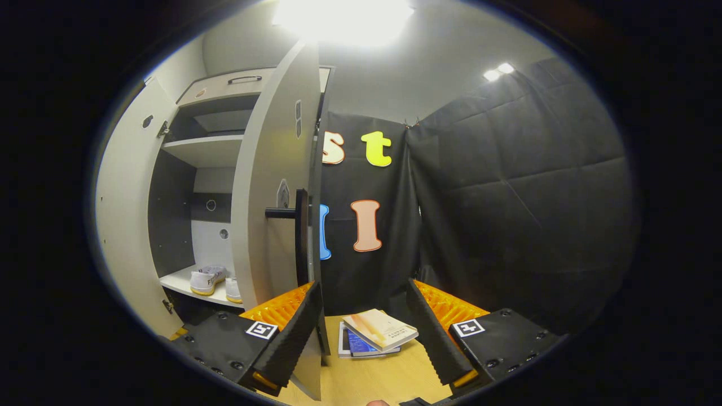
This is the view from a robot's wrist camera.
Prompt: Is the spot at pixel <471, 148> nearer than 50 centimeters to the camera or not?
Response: No

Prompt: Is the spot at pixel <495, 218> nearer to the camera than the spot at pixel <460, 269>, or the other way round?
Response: spot at pixel <495, 218>

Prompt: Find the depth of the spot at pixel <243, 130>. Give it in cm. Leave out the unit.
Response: 49.3

